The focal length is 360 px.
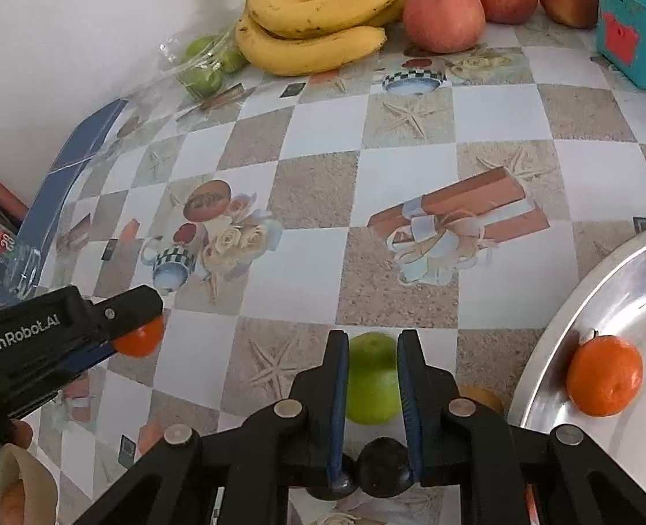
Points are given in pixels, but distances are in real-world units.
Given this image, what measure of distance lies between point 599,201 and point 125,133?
0.559m

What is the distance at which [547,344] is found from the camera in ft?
0.388

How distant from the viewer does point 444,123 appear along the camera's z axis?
224 millimetres

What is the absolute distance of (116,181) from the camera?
37.3 centimetres

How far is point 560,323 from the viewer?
119 millimetres

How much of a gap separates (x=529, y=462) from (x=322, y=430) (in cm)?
4.8

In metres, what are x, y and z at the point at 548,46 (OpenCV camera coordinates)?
(0.193, -0.193, 0.223)

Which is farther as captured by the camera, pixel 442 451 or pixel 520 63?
pixel 520 63

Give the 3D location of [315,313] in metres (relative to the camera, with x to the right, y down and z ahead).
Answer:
(-0.004, 0.029, 0.203)

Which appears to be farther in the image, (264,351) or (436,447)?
(264,351)

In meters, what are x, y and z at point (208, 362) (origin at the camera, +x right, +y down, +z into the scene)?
(-0.076, 0.065, 0.218)

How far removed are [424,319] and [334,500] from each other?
0.354ft

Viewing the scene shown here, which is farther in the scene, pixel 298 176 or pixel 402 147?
pixel 298 176

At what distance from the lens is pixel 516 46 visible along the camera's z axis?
23.6 centimetres

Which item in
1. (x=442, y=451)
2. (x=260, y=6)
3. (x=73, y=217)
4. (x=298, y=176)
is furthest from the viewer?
(x=73, y=217)

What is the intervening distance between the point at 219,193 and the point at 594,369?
281mm

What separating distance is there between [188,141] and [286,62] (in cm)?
12.9

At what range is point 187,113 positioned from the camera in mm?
377

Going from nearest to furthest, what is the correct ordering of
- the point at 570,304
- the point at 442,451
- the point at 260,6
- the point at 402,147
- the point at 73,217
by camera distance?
the point at 442,451 < the point at 570,304 < the point at 402,147 < the point at 260,6 < the point at 73,217

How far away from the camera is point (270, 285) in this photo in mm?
224

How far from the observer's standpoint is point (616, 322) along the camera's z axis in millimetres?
126

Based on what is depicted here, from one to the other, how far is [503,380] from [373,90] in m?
0.235

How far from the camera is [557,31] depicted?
23.0cm
